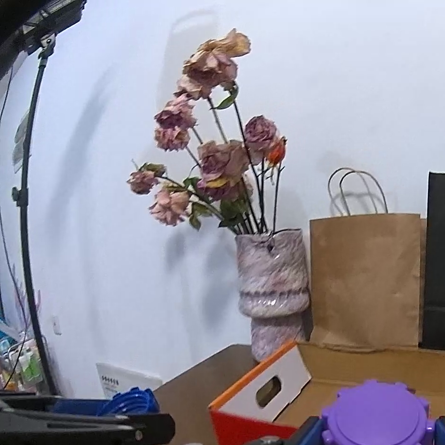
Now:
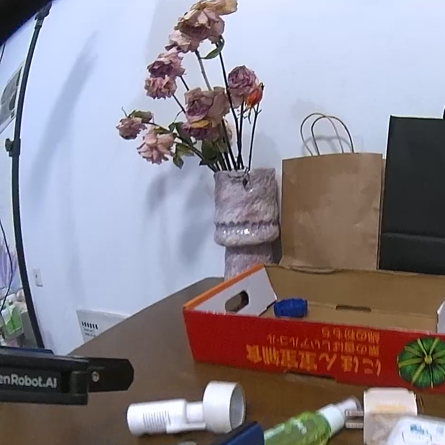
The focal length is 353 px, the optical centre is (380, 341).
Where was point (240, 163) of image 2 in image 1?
[264, 225]
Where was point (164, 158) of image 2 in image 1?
[180, 219]
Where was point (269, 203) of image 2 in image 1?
[297, 269]
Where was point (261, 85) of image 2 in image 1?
[283, 139]
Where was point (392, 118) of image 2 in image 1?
[431, 175]
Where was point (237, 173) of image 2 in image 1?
[261, 238]
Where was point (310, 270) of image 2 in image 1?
[347, 348]
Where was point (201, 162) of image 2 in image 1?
[221, 223]
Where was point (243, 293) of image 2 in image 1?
[274, 379]
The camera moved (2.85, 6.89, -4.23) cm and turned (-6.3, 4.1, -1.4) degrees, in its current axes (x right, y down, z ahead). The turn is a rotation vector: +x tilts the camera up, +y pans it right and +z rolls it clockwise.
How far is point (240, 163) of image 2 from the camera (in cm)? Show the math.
Same point in image 1: (264, 225)
Lens distortion: too large to triangulate
Depth by eye: about 54.9 cm
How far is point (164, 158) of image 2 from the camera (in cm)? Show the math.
Same point in image 1: (180, 219)
Lens distortion: too large to triangulate
Depth by eye: about 51.1 cm
